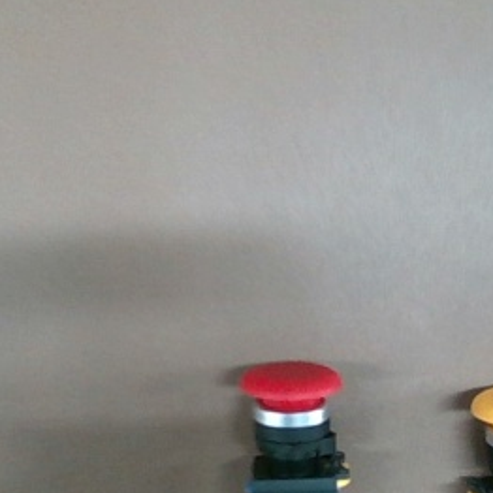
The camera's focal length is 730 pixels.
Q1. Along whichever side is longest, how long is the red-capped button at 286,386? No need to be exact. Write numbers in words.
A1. Four centimetres

